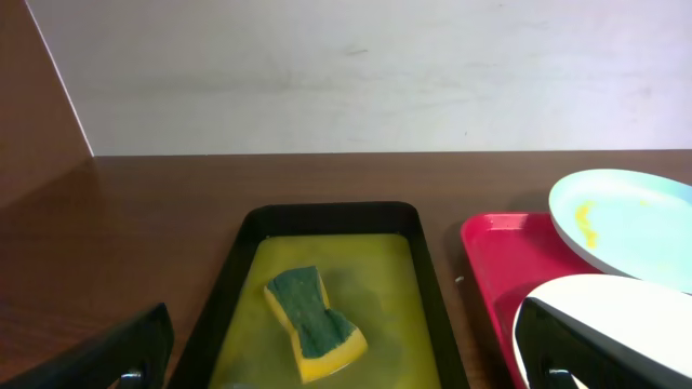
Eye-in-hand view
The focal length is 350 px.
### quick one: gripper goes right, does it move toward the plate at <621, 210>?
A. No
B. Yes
B

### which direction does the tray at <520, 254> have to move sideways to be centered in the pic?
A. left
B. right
A

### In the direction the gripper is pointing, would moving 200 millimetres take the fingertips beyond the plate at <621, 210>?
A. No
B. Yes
A

